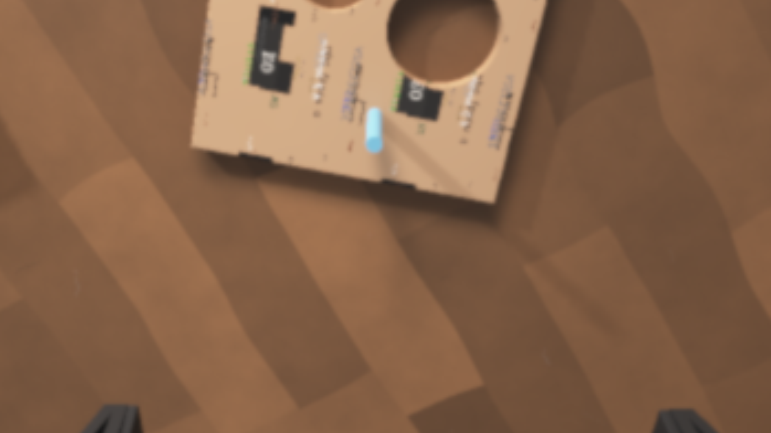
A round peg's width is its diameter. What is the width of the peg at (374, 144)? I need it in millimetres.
7
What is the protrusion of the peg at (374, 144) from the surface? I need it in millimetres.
54
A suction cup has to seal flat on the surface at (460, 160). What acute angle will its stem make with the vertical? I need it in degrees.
0
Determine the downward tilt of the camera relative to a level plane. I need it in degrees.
70
